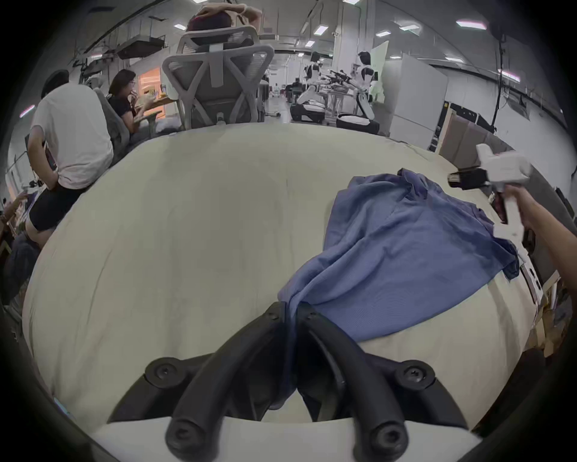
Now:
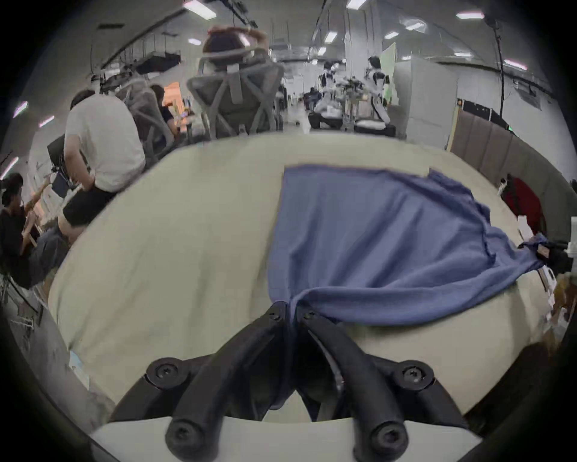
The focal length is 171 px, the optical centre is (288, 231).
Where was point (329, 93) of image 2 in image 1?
[313, 86]
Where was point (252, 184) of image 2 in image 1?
[228, 186]
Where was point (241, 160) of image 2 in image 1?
[216, 153]
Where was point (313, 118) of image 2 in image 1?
[295, 110]
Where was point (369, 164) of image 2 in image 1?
[364, 164]
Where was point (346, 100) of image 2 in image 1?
[330, 94]
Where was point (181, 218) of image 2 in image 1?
[140, 232]
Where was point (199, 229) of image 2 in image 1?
[160, 251]
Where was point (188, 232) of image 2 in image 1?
[147, 255]
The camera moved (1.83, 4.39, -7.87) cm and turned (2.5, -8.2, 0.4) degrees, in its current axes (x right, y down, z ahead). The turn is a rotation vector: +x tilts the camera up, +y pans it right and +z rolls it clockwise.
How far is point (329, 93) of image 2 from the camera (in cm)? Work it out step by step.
Match in image 1: (313, 86)
Lens distortion: too large to triangulate
Depth ≈ 262.8 cm
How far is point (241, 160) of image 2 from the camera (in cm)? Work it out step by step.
Match in image 1: (216, 153)
Lens distortion: too large to triangulate
Depth ≈ 56.7 cm
